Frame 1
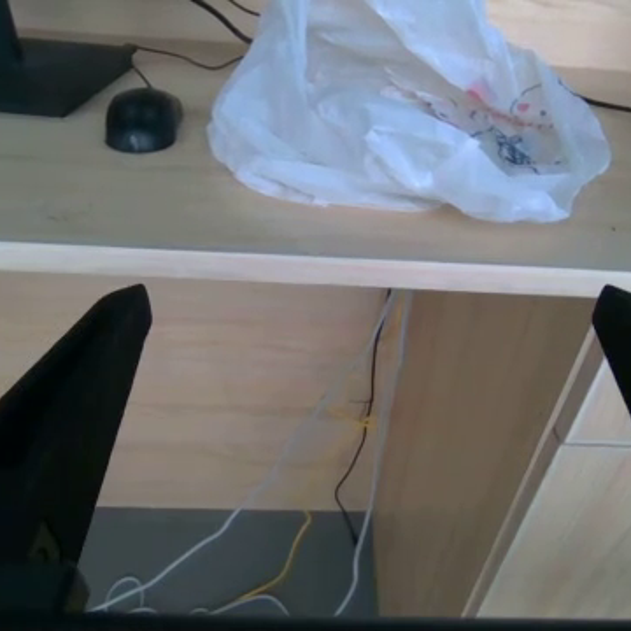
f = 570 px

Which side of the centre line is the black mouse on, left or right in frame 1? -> left
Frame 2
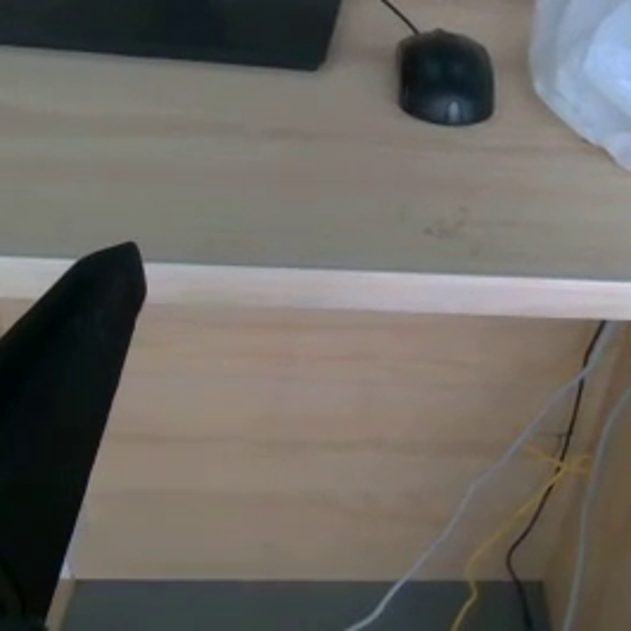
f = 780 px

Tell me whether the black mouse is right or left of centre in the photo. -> right
